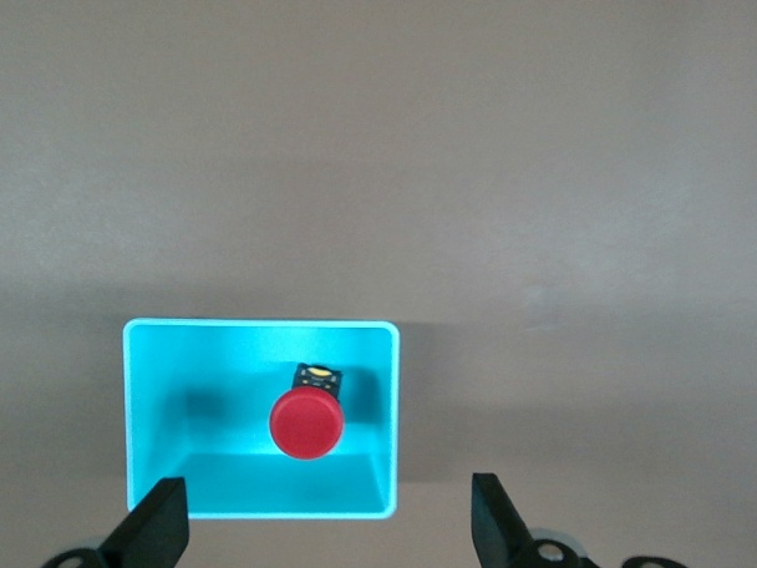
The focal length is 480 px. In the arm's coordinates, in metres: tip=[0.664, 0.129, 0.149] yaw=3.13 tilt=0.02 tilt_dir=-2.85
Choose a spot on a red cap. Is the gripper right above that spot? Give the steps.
Red cap: at (305, 421)
Spot straight below the gripper: (340, 414)
Error right in the image: about -0.018 m
Error up in the image: about -0.003 m
Image right, in the arm's axes = (cos(yaw), sin(yaw)) = (cos(3.13), sin(3.13)) = (-1.000, 0.012)
Image up, in the arm's axes = (-sin(yaw), cos(yaw)) = (-0.012, -1.000)
Move = error right * image right + error up * image up = -0.018 * (-1.000, 0.012) + (-0.003) * (-0.012, -1.000) = (0.018, 0.003) m
New position = tip + move = (0.664, 0.129) + (0.018, 0.003) = (0.682, 0.132) m
Distance to move = sqrt(0.018^2 + 0.003^2) = 0.018 m
Lined up (within 0.02 m)? 0.018 < 0.02, so yes
